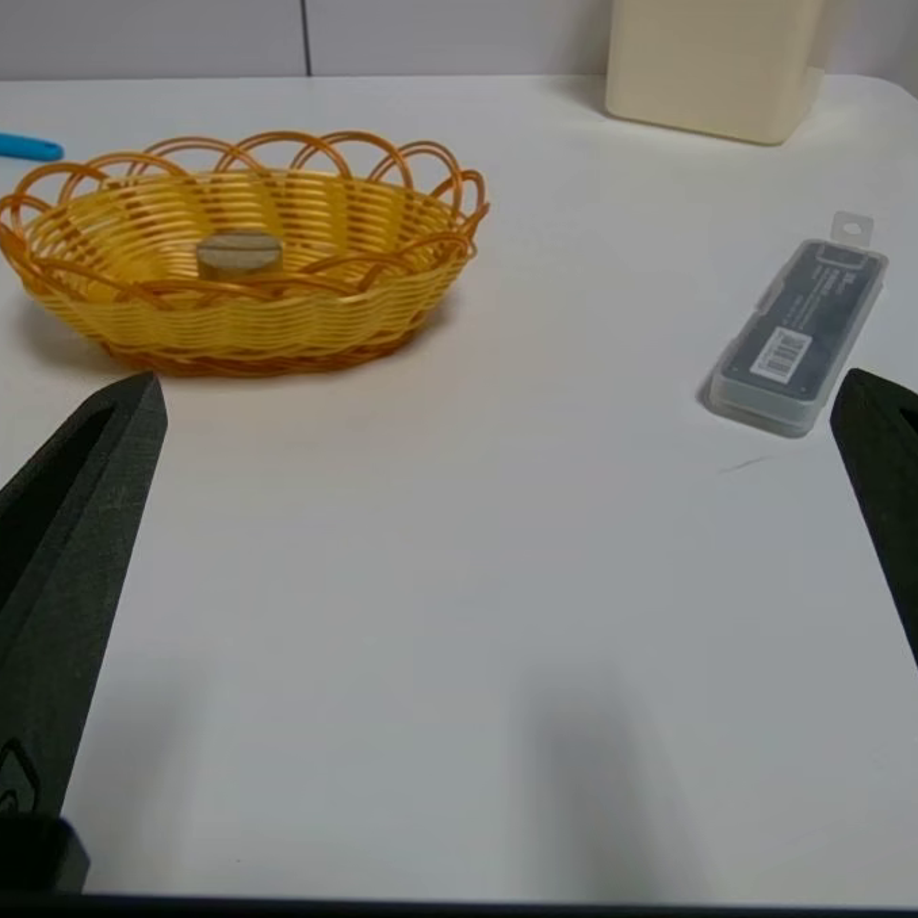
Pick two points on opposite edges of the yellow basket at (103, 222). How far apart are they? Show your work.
Real size ≈ 15.9 cm
Opposite edges: (15, 269), (472, 241)
Size in the image = √((472 - 15)² + (269 - 241)²) = 458 px
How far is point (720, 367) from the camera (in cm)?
30.1
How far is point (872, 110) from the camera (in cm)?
54.4
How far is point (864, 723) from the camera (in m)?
0.210
